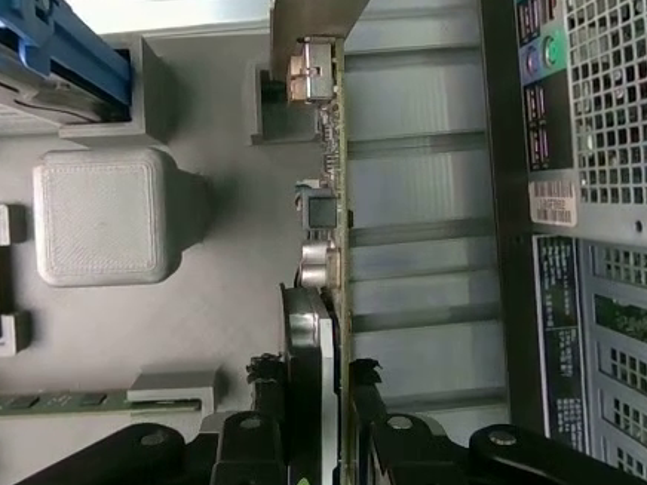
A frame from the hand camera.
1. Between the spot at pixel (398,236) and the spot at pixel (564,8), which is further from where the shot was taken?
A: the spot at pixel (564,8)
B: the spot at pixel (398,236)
B
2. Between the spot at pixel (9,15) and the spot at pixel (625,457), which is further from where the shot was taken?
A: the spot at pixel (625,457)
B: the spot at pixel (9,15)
A
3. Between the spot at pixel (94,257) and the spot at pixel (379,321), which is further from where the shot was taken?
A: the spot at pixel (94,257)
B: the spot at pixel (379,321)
B
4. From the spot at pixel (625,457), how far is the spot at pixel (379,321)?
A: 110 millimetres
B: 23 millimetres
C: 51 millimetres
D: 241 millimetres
A
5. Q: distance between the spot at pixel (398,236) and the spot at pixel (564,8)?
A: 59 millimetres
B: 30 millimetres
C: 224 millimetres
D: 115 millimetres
D
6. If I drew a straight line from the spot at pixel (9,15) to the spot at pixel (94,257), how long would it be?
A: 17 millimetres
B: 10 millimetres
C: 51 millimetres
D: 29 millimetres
C
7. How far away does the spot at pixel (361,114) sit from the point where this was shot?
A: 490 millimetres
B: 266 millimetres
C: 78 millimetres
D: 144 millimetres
B
